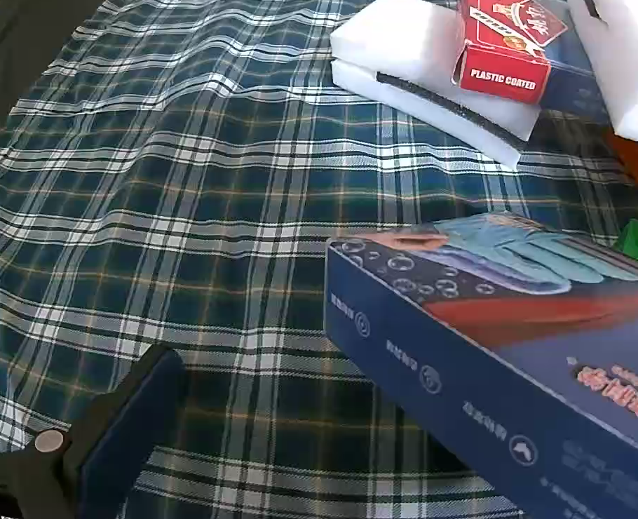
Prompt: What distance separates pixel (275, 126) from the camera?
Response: 0.167 m

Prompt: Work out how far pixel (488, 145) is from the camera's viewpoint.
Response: 0.146 m

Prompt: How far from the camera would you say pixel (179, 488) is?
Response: 0.098 m

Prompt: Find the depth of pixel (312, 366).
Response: 0.114 m

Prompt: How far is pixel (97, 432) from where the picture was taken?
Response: 0.072 m

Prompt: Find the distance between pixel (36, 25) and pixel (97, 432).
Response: 0.363 m

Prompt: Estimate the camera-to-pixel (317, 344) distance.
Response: 0.118 m

